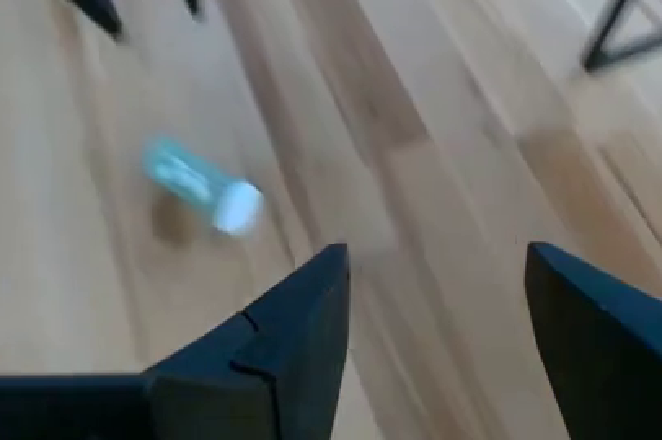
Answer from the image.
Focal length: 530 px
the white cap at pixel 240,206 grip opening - 0.9 inches.
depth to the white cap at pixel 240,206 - 10.8 inches.
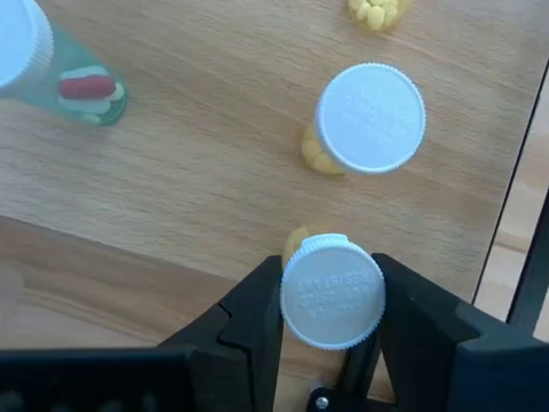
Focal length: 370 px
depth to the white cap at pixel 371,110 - 3.5 inches.
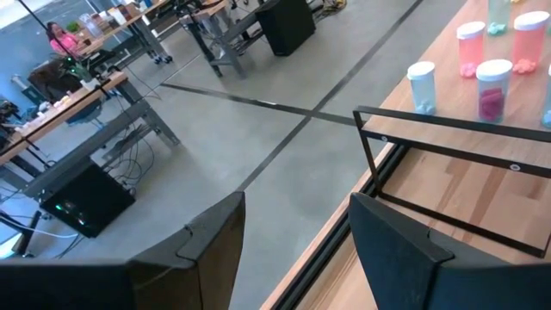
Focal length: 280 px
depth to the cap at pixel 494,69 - 9.9 inches.
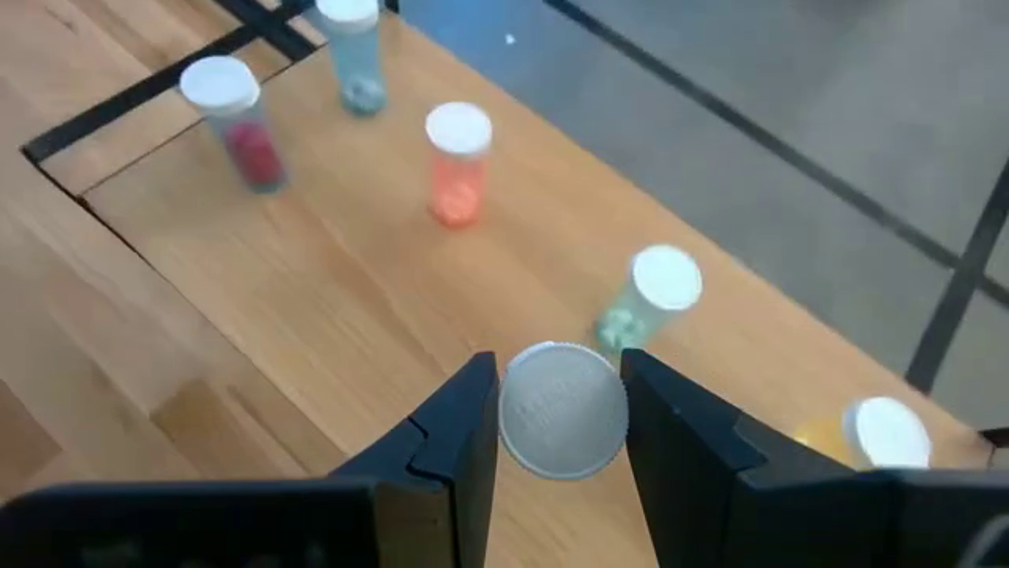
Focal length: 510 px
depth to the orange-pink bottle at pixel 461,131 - 8.0 inches.
